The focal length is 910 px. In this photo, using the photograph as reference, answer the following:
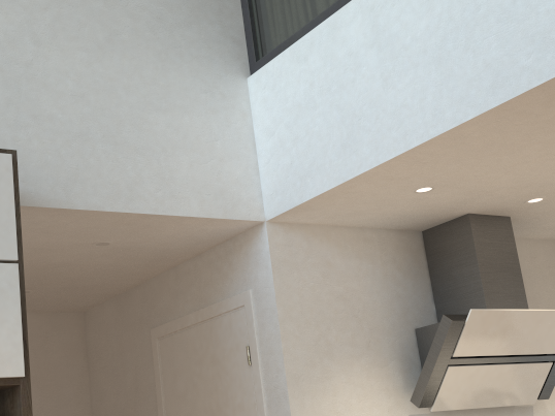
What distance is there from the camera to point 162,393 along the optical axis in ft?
15.7

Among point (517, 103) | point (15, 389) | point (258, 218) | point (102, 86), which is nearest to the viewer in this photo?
point (15, 389)

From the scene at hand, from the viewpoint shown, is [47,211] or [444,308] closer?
[47,211]

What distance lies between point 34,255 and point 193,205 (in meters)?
0.84

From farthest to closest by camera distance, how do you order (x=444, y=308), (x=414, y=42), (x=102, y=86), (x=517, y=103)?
(x=444, y=308) → (x=102, y=86) → (x=414, y=42) → (x=517, y=103)

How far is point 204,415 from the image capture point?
443cm

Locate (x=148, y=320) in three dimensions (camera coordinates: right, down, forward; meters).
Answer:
(-0.71, 0.62, 4.96)

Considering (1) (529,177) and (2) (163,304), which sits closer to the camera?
(1) (529,177)

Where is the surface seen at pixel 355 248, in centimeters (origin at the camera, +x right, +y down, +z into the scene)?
(36, 19, 440)

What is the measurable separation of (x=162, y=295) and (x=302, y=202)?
50.0 inches

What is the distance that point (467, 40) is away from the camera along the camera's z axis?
3245 millimetres

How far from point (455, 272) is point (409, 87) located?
1336mm

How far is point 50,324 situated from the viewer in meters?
5.49

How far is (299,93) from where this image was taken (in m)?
3.99

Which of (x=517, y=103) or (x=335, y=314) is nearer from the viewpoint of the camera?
(x=517, y=103)

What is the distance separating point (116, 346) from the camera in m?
5.25

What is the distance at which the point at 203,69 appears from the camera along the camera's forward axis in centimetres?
419

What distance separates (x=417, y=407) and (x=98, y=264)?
167 centimetres

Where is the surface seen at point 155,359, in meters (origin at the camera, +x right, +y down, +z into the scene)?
(-0.65, 0.81, 4.85)

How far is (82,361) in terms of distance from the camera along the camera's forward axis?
5537mm

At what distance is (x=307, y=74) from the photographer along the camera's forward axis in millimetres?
3950

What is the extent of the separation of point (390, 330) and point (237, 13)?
1.67 metres

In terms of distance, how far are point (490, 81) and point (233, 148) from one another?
135 cm
